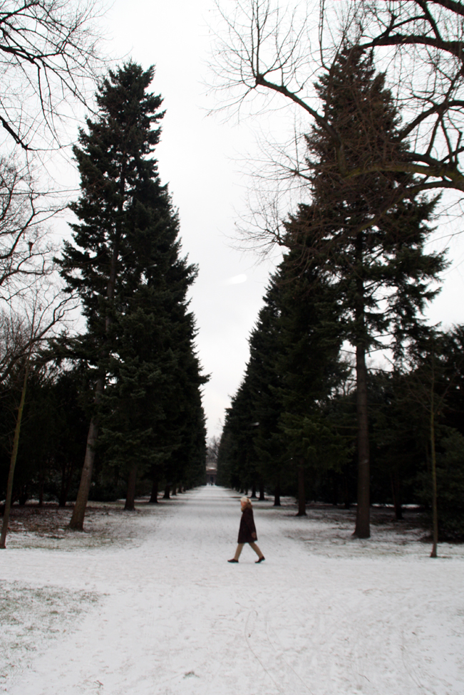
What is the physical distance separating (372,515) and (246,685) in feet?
76.4

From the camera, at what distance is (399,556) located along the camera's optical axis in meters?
10.7

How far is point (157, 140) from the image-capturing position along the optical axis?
57.9ft

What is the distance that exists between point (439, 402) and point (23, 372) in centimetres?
1215

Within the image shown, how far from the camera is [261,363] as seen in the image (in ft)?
102

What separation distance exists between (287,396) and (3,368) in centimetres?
1083

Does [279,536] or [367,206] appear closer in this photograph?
[367,206]

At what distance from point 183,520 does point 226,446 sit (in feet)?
164

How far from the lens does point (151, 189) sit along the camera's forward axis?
1754 centimetres

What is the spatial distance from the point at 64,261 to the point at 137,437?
6618 millimetres

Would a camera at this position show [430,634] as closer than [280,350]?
Yes

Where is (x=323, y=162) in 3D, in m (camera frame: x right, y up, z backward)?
(1.32, 2.69, -6.35)

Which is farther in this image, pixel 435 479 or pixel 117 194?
pixel 117 194

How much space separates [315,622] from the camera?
5462mm

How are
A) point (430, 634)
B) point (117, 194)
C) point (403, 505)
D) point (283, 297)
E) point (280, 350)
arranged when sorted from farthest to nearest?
point (403, 505)
point (280, 350)
point (283, 297)
point (117, 194)
point (430, 634)

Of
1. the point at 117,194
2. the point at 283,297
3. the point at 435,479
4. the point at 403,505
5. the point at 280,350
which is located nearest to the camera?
the point at 435,479

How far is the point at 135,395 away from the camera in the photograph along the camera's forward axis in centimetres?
1446

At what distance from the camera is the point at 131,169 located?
54.9 ft

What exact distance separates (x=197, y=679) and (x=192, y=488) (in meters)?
73.3

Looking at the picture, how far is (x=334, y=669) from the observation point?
13.8 ft

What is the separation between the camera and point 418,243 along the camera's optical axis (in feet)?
45.0

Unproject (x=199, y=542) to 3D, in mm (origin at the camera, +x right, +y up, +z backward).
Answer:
(-895, -5465, -12202)

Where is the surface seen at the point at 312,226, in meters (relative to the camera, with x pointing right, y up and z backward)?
(1.01, 1.51, -5.47)
